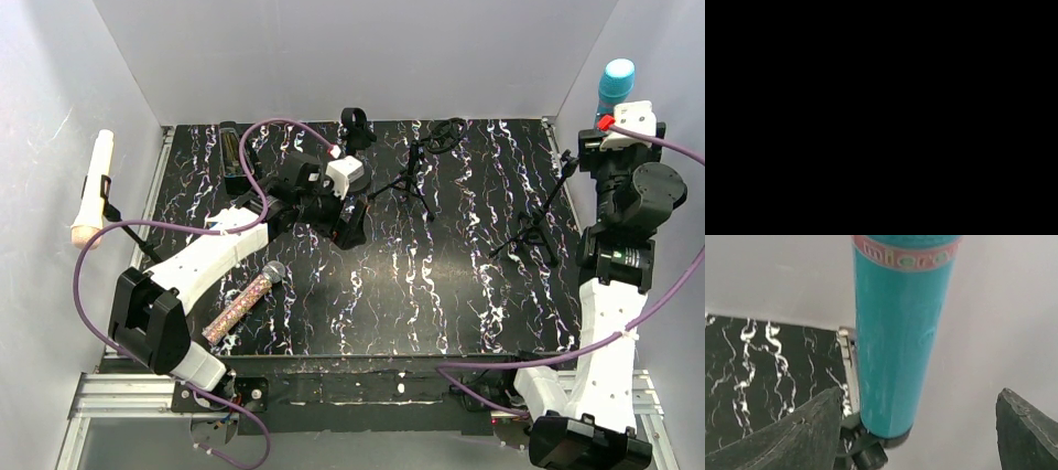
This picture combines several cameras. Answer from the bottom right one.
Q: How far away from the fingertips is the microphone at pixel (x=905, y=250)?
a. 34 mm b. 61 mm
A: b
